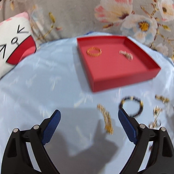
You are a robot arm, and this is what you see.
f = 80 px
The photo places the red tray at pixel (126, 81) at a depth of 18.9 centimetres.
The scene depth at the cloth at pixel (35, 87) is 20.4 centimetres.
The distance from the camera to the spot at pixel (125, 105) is 17.4 centimetres.
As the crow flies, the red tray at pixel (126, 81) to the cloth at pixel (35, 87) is 24.8 centimetres.
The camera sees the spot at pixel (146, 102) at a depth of 17.7 centimetres.
